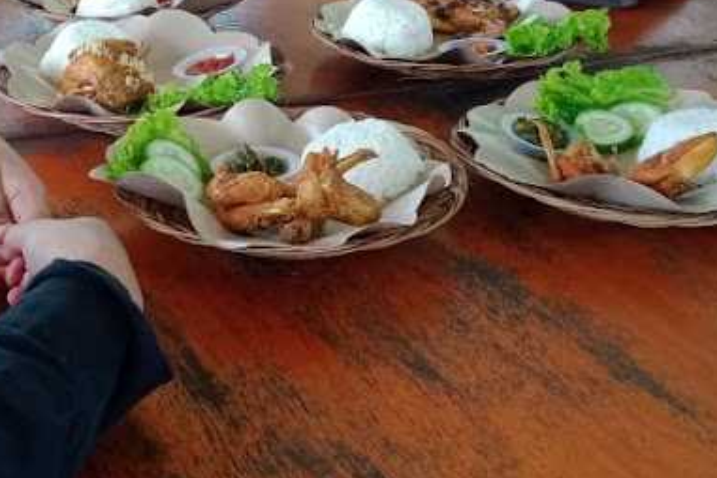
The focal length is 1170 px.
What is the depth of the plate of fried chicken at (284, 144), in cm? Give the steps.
Opposite edges: (91, 172), (459, 210)
True size ≈ 29.2 cm
Size in the image = √((459 − 91)² + (210 − 172)²) = 370 px
Depth = focal length × true size / size in the image = 1170 × 29.2 / 370 = 92.3 cm
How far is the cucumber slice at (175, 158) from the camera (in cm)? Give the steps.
Opposite edges: (143, 159), (208, 170)
True size ≈ 5.3 cm
Size in the image = √((208 − 143)² + (170 − 159)²) = 66 px
Depth = focal length × true size / size in the image = 1170 × 5.3 / 66 = 94.0 cm
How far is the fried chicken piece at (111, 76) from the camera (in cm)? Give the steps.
Opposite edges: (57, 81), (152, 81)
True size ≈ 9.3 cm
Size in the image = 152 − 57 = 95 px
Depth = focal length × true size / size in the image = 1170 × 9.3 / 95 = 114.5 cm
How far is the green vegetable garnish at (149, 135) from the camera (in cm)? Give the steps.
Opposite edges: (103, 162), (208, 162)
True size ≈ 8.5 cm
Size in the image = 208 − 103 = 105 px
Depth = focal length × true size / size in the image = 1170 × 8.5 / 105 = 94.7 cm
